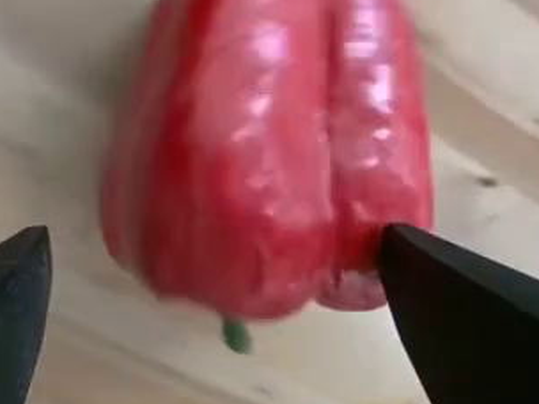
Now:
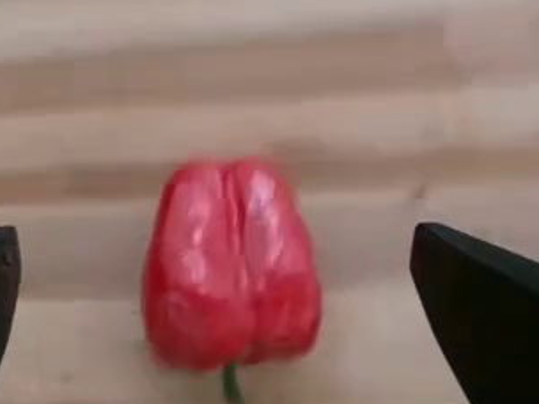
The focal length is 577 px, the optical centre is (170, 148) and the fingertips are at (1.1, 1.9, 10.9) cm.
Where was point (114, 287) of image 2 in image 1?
[29, 46]
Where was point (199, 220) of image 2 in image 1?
[267, 67]
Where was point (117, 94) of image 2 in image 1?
out of view
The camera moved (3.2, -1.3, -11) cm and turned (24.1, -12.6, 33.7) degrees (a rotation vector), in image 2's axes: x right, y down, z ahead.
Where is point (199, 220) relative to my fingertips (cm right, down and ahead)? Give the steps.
In image 1: (267, 67)
Lens distortion: small
Without the rotation = (267, 67) rotated by (-24.1, 12.6, -33.7) degrees = (406, 220)
Shift in x = 406 - 199 = 207 px
Pixels from centre = 406 - 170 = 236 px
Depth = (focal length * move right - pixels from centre * move ahead) / shift = (577 * 3.2 - 236 * (-11)) / 207 = (1846.4 - (-2596)) / 207 = 4442.4 / 207 = 21.5 cm
Right of the camera = (x - centre x) * depth / focal length = (199 - 170) * 21.5 / 577 = 1.1 cm
Down from the camera = (y - centre y) * depth / focal length = (220 - 148) * 21.5 / 577 = 2.7 cm
From the fingertips = (right, down, depth) - fingertips = (1.1, 2.7, 21.5) - (1.1, 1.9, 10.9) = (0.0, 0.8, 10.6) cm
If I closed now, would that point be between the fingertips? no
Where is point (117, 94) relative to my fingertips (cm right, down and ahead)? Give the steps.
In image 1: out of view, so can't triangulate
Estimated depth ~ 28.4 cm
Right of the camera = (x - centre x) * depth / focal length = (117 - 170) * 28.4 / 577 = -2.6 cm
Down from the camera = (y - centre y) * depth / focal length = (94 - 148) * 28.4 / 577 = -2.7 cm
From the fingertips = (right, down, depth) - fingertips = (-2.6, -2.7, 28.4) - (1.1, 1.9, 10.9) = (-3.7, -4.6, 17.5) cm
If I closed now, would that point be between the fingertips? no
